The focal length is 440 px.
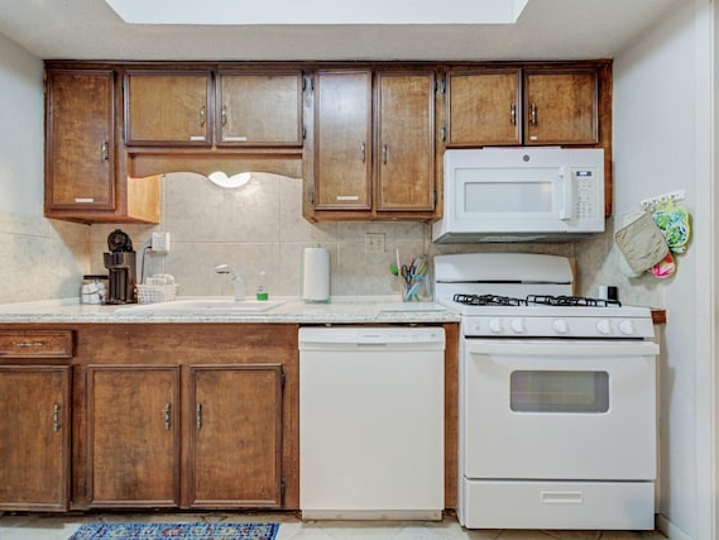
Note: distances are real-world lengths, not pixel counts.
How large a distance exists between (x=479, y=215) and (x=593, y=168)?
0.58 metres

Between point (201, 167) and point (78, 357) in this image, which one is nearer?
point (78, 357)

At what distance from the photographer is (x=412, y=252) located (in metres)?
2.54

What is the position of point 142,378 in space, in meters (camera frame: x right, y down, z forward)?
(-0.91, 0.45, 1.85)

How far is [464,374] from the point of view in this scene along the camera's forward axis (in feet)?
5.88

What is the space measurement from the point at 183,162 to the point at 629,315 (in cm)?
217

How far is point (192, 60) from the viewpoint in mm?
2155

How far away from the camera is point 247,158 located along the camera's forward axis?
2268 mm

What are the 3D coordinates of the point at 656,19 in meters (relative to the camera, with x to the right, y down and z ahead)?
(1.22, -1.03, 1.83)

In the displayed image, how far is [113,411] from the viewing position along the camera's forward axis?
72.7 inches

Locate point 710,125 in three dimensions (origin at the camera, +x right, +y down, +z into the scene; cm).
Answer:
(124, -51, 157)

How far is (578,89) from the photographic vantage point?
7.15ft

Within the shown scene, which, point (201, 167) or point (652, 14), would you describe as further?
point (201, 167)

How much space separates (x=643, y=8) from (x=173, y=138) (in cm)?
211

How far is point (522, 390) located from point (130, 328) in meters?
1.63

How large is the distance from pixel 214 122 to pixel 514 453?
2011 mm

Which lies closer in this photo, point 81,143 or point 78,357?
point 78,357

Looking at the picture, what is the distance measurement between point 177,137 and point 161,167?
0.20 meters

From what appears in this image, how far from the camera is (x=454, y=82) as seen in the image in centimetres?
218

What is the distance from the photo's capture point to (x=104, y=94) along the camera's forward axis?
7.15 feet

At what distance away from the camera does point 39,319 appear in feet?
5.95
